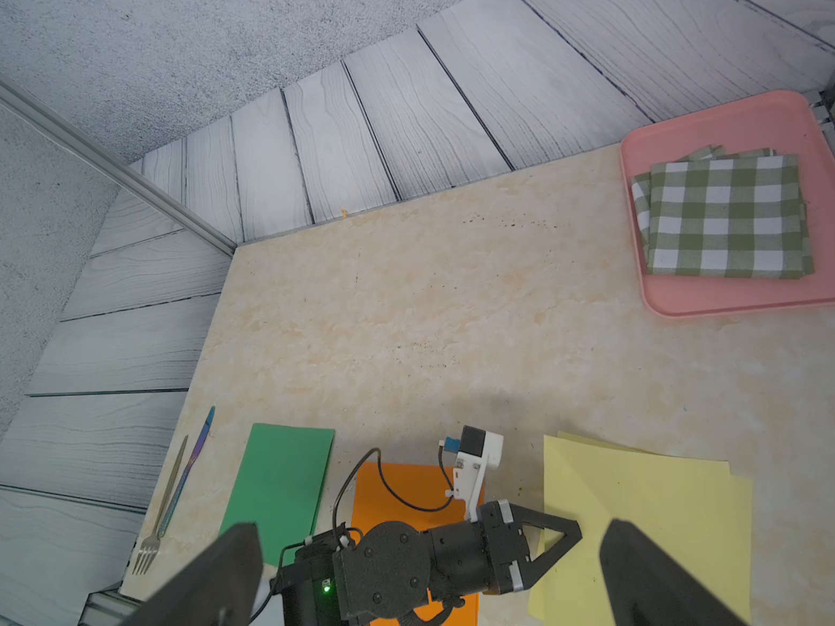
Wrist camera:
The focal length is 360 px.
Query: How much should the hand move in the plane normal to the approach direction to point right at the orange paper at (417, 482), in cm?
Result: The gripper should go 2.6 cm left and 31.4 cm down.
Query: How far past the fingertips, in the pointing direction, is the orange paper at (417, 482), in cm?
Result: That'd be 28.7 cm.
